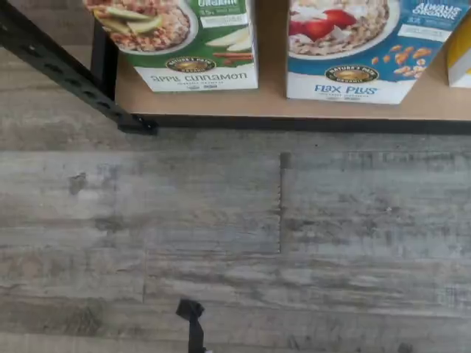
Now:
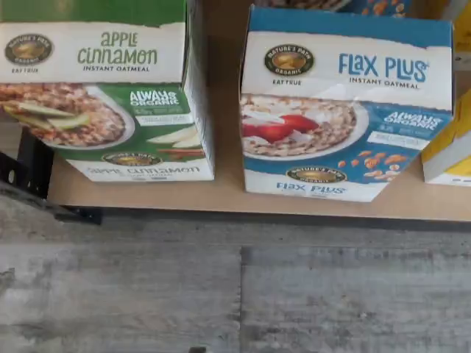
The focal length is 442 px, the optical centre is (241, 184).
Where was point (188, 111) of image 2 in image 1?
[244, 11]
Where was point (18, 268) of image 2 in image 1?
[88, 172]
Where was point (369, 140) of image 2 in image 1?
[399, 33]
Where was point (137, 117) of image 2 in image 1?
[201, 18]
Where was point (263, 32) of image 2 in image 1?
out of view
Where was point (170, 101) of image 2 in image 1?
[231, 1]
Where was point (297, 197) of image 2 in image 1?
[332, 102]
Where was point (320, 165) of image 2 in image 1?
[355, 63]
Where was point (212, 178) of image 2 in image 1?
[256, 86]
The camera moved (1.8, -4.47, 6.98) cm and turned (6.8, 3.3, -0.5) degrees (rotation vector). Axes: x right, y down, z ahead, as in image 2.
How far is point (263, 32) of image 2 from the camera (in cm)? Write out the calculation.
In image 1: out of view, so can't triangulate
Depth by eye ~ 27.1 cm
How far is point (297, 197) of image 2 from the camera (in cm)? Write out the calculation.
In image 1: (332, 102)
Lens distortion: small
With the camera's turn undone = (332, 102) rotated by (-6.8, -3.3, 0.5) degrees = (305, 157)
Shift in y = 157 - 197 = -40 px
Pixels from centre = 157 - 184 = -27 px
Depth = (focal length * move down - pixels from centre * move ahead) / shift = (442 * (-4.47) - (-27) * 6.98) / (-40) = (-1975.74 - (-188.46)) / (-40) = -1787.28 / (-40) = 44.7 cm
